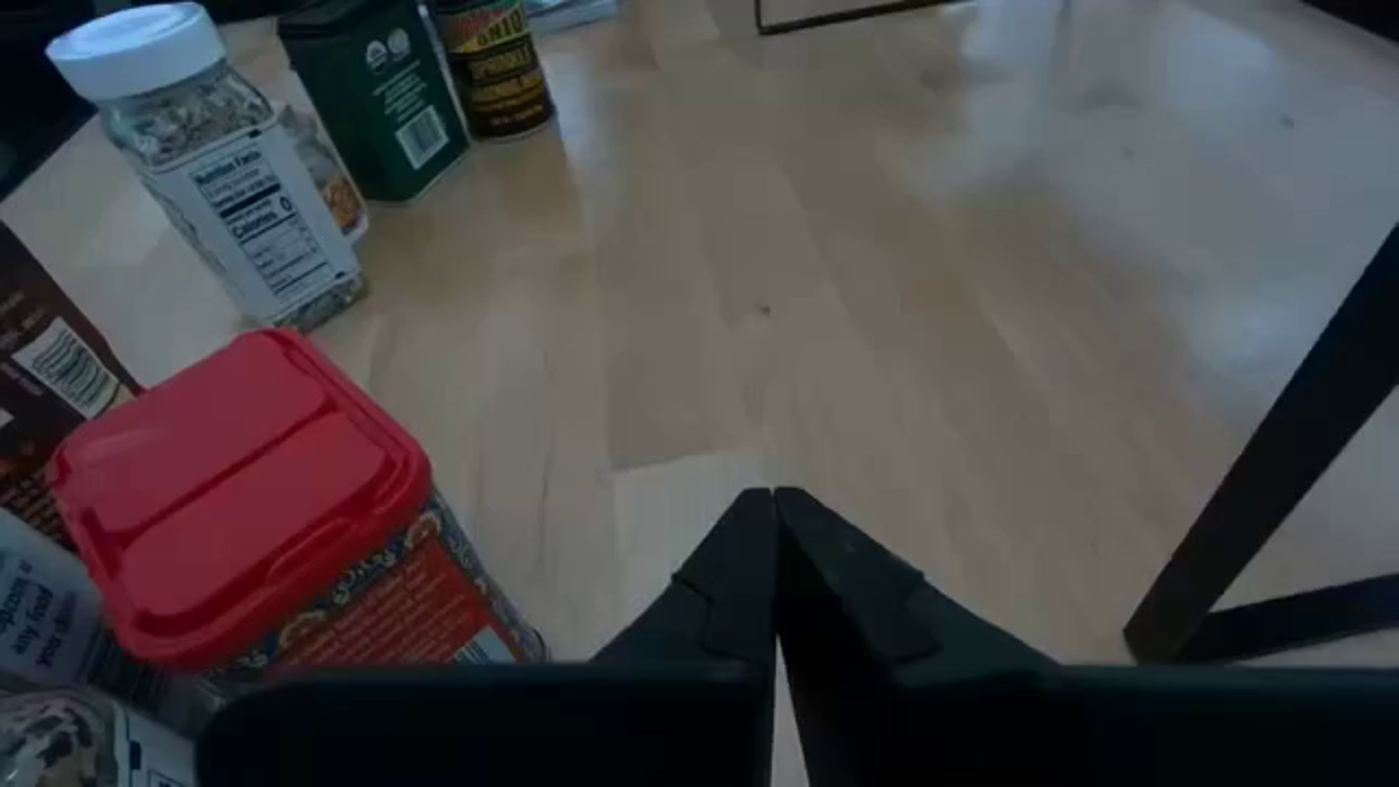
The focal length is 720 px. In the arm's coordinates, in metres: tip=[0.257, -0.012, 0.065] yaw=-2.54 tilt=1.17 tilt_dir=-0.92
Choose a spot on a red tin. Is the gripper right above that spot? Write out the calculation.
Red tin: at (243, 514)
Spot straight below the gripper: (789, 716)
Offset right in the image ≈ -0.082 m
Offset up in the image ≈ 0.001 m
Image right, in the arm's axes = (cos(yaw), sin(yaw)) = (cos(-2.54), sin(-2.54)) = (-0.824, -0.566)
Image up, in the arm's axes = (-sin(yaw), cos(yaw)) = (0.566, -0.824)
Move = offset right × image right + offset up × image up = -0.082 × (-0.824, -0.566) + 0.001 × (0.566, -0.824) = (0.068, 0.046) m
New position = tip + move = (0.257, -0.012) + (0.068, 0.046) = (0.325, 0.034) m
Distance to move = √(0.068² + 0.046²) = 0.082 m
Lined up (within 0.02 m)? 0.082 ≥ 0.02, so no
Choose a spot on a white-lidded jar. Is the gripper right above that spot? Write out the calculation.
White-lidded jar: at (208, 154)
Spot straight below the gripper: (789, 716)
Offset right in the image ≈ -0.171 m
Offset up in the image ≈ 0.150 m
Image right, in the arm's axes = (cos(yaw), sin(yaw)) = (cos(-2.54), sin(-2.54)) = (-0.824, -0.566)
Image up, in the arm's axes = (-sin(yaw), cos(yaw)) = (0.566, -0.824)
Move = offset right × image right + offset up × image up = -0.171 × (-0.824, -0.566) + 0.150 × (0.566, -0.824) = (0.226, -0.027) m
New position = tip + move = (0.257, -0.012) + (0.226, -0.027) = (0.483, -0.039) m
Distance to move = √(0.226² + (-0.027)²) = 0.228 m
Lined up (within 0.02 m)? 0.228 ≥ 0.02, so no
